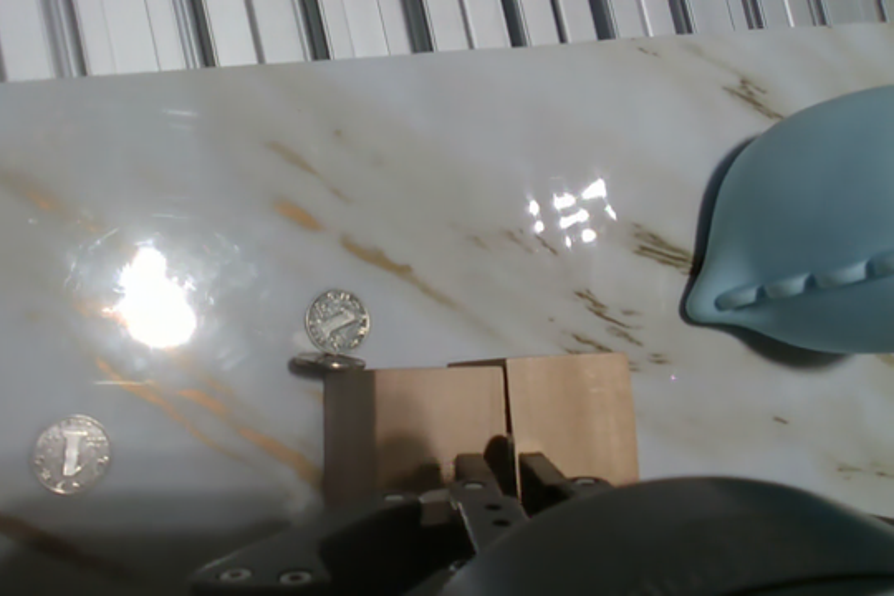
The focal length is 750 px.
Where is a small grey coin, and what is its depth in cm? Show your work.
Location: (72, 449)
Edges: (56, 425), (87, 487)
Apparent size = sqrt((87 - 56)^2 + (487 - 425)^2) = 69 px
Real size: about 2.3 cm
Depth = focal length * real size / apparent size = 750 * 2.3 / 69 = 25.0 cm
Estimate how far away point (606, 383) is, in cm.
25.9
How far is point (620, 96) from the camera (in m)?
0.336
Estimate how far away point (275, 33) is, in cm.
28.8
